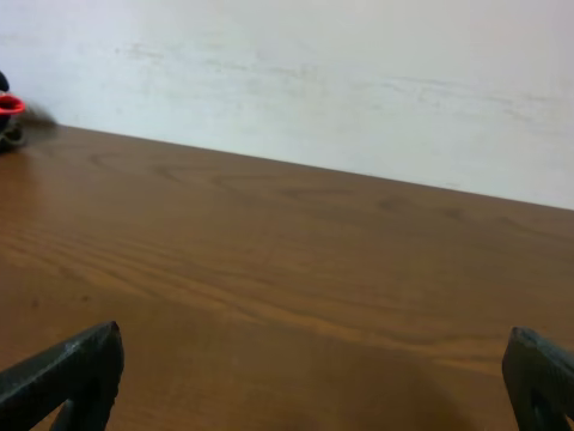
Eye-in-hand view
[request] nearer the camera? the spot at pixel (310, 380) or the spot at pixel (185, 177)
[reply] the spot at pixel (310, 380)
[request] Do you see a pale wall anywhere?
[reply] yes
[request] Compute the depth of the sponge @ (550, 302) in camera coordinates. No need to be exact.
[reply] I can't answer that: there isn't a sponge in the photo.
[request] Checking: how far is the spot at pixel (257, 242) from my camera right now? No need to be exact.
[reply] 17 in
